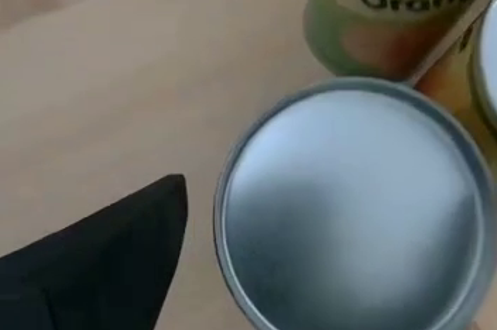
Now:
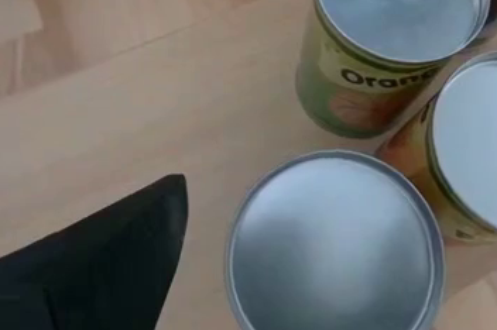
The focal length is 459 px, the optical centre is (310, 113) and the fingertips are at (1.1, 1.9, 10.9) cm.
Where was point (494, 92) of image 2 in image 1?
out of view
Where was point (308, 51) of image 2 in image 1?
out of view
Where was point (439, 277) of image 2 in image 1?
[491, 237]
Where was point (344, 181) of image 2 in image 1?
[369, 119]
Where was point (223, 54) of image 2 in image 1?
out of view
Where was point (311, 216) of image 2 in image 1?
[329, 163]
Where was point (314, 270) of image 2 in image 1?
[331, 228]
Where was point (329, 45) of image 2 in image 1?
out of view
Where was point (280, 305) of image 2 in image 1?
[287, 273]
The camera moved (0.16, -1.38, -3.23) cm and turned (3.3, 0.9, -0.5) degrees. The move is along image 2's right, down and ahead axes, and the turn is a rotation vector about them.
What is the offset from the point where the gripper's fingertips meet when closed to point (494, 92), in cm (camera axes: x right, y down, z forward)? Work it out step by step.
Match in image 1: out of view, so can't triangulate
Depth by eye ~ 16.4 cm
Right of the camera = (x - centre x) * depth / focal length = (494 - 310) * 16.4 / 459 = 6.6 cm
Down from the camera = (y - centre y) * depth / focal length = (92 - 113) * 16.4 / 459 = -0.8 cm
From the fingertips = (right, down, depth) - fingertips = (6.6, -0.8, 16.4) - (1.1, 1.9, 10.9) = (5.5, -2.7, 5.5) cm
If I closed now, would that point be between the fingertips? no
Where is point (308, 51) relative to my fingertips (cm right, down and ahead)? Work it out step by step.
Match in image 1: out of view, so can't triangulate
Depth by eye ~ 21.0 cm
Right of the camera = (x - centre x) * depth / focal length = (308 - 310) * 21.0 / 459 = -0.1 cm
Down from the camera = (y - centre y) * depth / focal length = (51 - 113) * 21.0 / 459 = -2.8 cm
From the fingertips = (right, down, depth) - fingertips = (-0.1, -2.8, 21.0) - (1.1, 1.9, 10.9) = (-1.2, -4.7, 10.1) cm
If I closed now, would that point be between the fingertips? no
